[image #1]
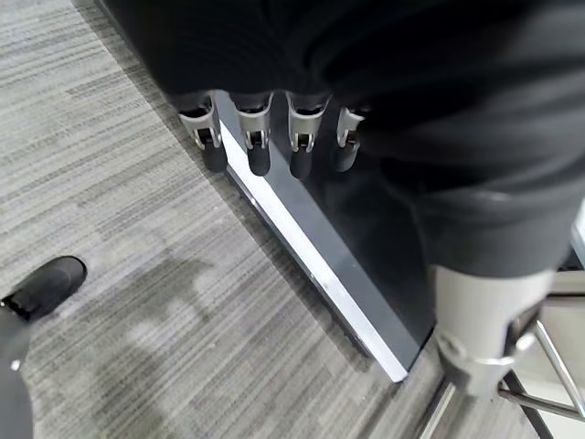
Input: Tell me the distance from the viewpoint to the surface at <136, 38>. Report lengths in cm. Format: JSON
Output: {"answer_cm": 6.6}
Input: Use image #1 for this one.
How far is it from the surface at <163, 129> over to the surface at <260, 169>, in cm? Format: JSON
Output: {"answer_cm": 53.2}
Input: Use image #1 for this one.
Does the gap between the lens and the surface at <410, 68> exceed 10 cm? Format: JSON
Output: {"answer": false}
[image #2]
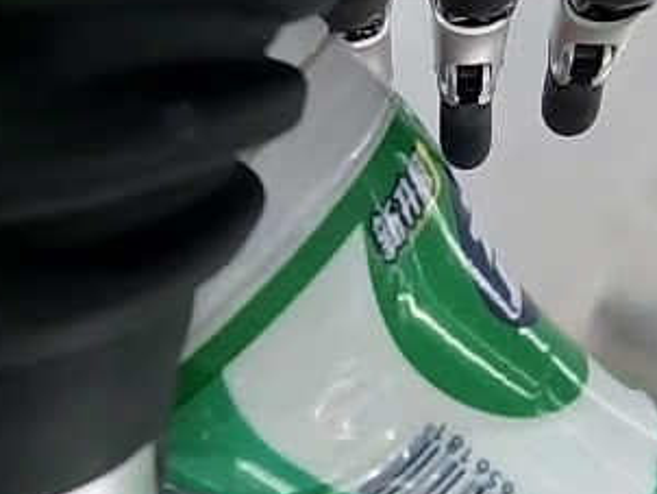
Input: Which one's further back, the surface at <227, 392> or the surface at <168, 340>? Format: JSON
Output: {"answer": "surface at <227, 392>"}
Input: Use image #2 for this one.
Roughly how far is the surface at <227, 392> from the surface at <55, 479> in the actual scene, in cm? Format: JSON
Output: {"answer_cm": 2.6}
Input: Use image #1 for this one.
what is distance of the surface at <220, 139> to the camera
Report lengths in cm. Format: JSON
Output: {"answer_cm": 15.4}
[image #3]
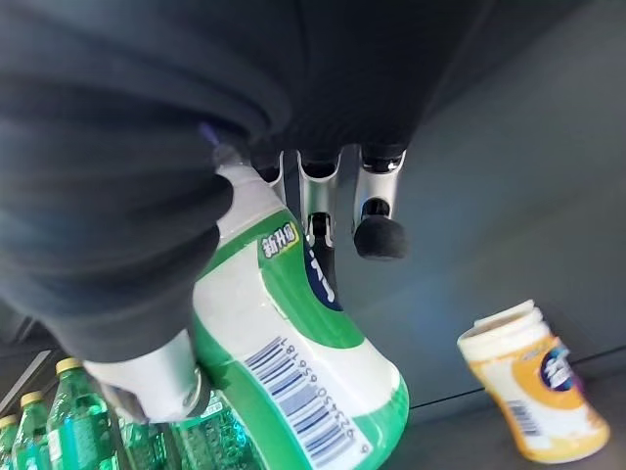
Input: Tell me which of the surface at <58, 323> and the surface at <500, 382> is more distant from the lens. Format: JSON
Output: {"answer": "surface at <500, 382>"}
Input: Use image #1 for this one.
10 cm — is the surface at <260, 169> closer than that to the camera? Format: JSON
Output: {"answer": false}
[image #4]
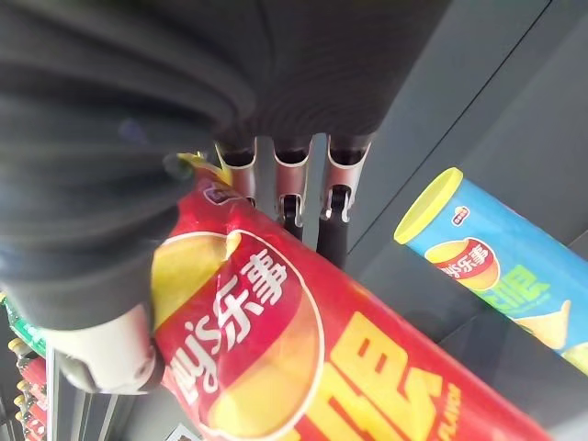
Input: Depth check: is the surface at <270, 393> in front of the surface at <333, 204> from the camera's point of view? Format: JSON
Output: {"answer": true}
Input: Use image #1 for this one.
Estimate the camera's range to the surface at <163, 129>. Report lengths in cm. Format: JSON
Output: {"answer_cm": 61.3}
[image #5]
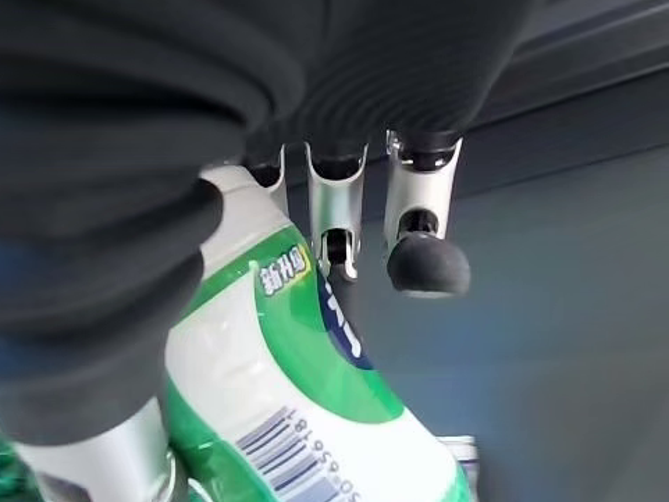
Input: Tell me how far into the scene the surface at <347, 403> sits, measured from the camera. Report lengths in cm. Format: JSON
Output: {"answer_cm": 9.7}
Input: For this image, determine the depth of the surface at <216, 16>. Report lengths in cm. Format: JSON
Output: {"answer_cm": 5.2}
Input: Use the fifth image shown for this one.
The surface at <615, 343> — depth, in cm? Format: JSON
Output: {"answer_cm": 38.0}
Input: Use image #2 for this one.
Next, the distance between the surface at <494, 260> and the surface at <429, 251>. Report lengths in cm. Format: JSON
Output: {"answer_cm": 1.5}
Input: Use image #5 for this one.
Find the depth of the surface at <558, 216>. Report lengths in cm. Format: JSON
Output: {"answer_cm": 40.2}
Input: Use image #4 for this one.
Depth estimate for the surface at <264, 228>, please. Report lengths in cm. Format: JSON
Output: {"answer_cm": 9.3}
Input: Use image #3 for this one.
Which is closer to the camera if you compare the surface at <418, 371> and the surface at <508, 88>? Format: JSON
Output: {"answer": "surface at <508, 88>"}
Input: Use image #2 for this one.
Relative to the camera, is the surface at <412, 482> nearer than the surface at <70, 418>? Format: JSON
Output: {"answer": false}
